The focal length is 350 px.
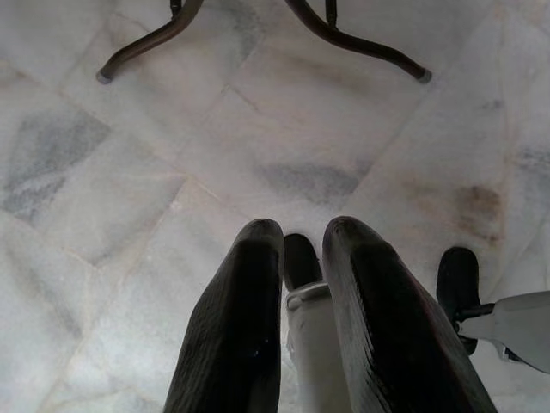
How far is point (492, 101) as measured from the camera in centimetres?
66.9

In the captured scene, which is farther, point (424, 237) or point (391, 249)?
point (424, 237)

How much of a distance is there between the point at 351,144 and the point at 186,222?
1.145 ft

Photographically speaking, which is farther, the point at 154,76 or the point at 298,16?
the point at 154,76

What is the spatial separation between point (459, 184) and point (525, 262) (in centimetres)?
18.9

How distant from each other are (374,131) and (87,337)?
67.9 cm

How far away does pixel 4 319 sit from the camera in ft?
2.217

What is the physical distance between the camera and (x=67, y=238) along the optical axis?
2.224ft

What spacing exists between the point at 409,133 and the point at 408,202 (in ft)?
0.432

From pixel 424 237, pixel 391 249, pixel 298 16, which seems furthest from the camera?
pixel 424 237

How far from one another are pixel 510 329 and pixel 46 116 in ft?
2.870

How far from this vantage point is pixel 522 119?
66.6cm

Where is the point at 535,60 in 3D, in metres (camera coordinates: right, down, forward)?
(0.498, -0.281, 0.673)

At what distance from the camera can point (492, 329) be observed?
50.4 centimetres

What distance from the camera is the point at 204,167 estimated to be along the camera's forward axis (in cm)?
67.4

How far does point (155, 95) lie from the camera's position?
68.6 cm

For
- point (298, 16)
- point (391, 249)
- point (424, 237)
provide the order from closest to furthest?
1. point (391, 249)
2. point (298, 16)
3. point (424, 237)

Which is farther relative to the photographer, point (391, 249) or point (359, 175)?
point (359, 175)

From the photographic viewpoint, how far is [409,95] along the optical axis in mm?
670

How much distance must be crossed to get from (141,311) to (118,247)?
13.0cm

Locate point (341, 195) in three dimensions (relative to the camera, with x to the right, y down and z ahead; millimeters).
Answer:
(120, -19, 662)

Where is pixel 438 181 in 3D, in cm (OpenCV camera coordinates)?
(30.4, -4.6, 66.0)

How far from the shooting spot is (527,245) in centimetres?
65.1
